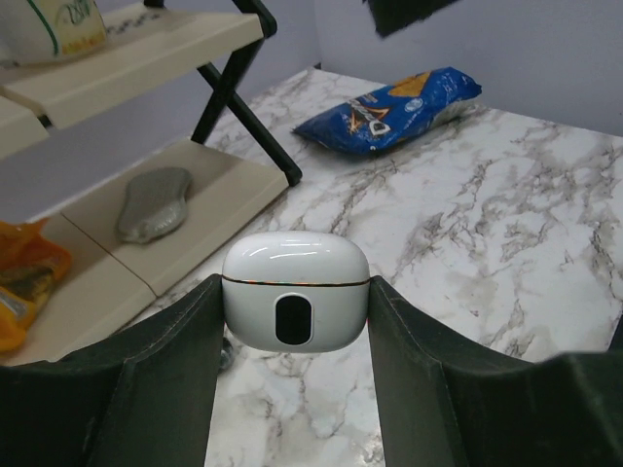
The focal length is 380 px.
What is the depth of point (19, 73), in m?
0.359
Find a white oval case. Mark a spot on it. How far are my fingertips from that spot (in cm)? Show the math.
Where the fingertips would meet: at (297, 286), depth ≈ 14.9 cm
White oval case: at (296, 258), depth ≈ 12.9 cm
Ahead = object depth − fingertip depth = 12.9 − 14.9 = -2.0 cm
Right of the fingertips ≈ 0.0 cm
Down from the fingertips ≈ -1.2 cm
Distance = √(ahead² + right² + down²) = √((-2.0)² + 0.0² + (-1.2)²) = 2.3 cm
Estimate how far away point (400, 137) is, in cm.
58.3
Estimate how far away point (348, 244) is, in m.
0.136
